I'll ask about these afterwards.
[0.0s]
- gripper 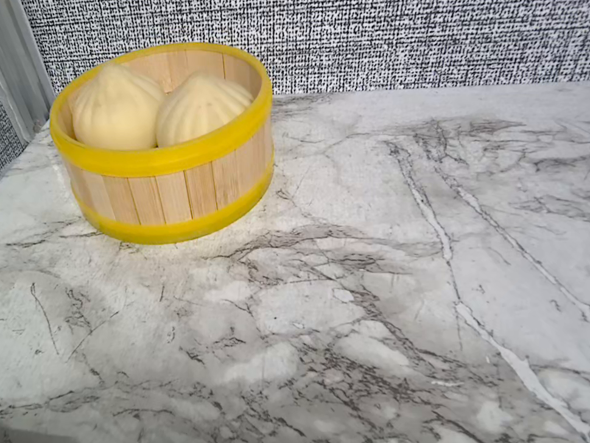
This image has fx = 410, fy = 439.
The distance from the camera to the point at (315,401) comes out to 19.4 cm.
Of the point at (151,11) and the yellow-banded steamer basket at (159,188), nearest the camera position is the yellow-banded steamer basket at (159,188).
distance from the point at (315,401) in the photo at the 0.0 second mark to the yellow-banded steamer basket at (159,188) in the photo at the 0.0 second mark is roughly 14.0 cm
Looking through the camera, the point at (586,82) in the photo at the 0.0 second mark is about 41.0 cm away.
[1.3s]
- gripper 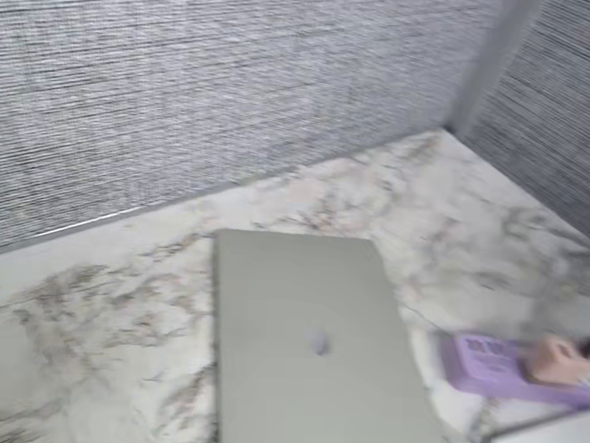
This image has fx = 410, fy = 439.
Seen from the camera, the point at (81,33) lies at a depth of 37.2 cm.
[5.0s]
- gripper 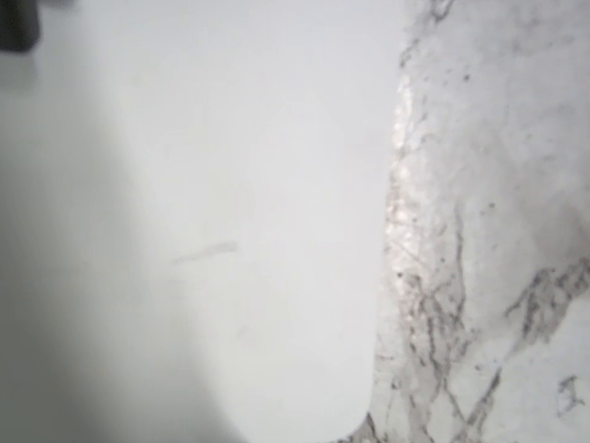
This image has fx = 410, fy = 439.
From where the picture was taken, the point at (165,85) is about 6.8 cm away.
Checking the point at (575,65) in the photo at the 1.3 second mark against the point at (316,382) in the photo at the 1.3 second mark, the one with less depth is the point at (316,382) in the photo at the 1.3 second mark.
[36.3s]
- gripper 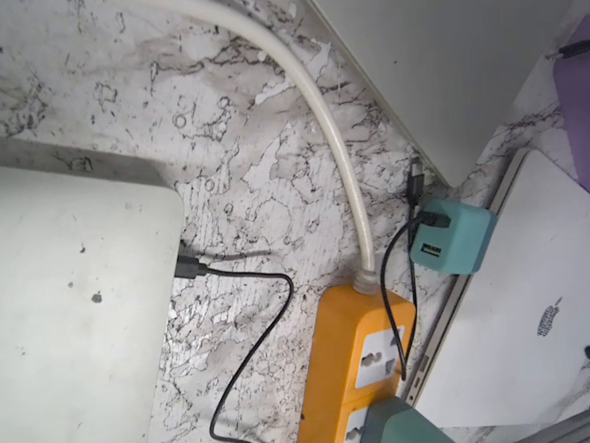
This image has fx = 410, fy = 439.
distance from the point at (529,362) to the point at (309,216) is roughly 31.7 cm
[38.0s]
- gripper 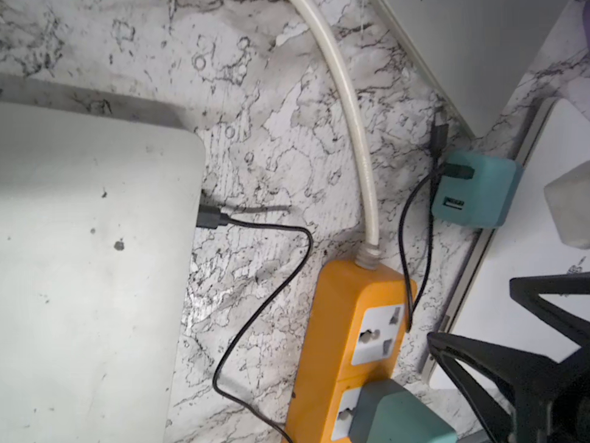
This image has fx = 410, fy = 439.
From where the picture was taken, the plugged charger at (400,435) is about 23.1 cm away.
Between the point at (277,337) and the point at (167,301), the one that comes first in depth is the point at (167,301).
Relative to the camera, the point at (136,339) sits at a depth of 16.4 cm.
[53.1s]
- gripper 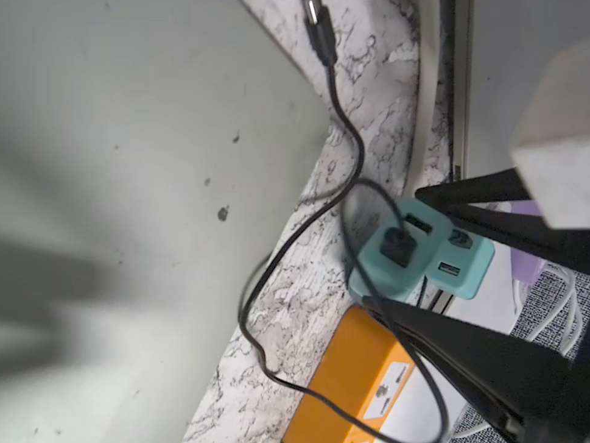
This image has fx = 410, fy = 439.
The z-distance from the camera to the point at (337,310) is 22.7 cm.
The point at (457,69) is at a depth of 22.2 cm.
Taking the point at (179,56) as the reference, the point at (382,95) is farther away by 9.8 cm.
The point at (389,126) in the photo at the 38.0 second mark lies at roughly 24.6 cm from the camera.
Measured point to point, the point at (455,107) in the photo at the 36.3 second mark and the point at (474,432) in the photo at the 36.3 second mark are 32.5 cm apart.
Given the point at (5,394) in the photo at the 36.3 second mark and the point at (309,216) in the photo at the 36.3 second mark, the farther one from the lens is the point at (309,216) in the photo at the 36.3 second mark.
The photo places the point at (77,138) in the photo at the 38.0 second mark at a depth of 12.9 cm.
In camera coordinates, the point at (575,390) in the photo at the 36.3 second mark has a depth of 57.7 cm.
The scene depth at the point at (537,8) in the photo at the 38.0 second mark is 27.3 cm.
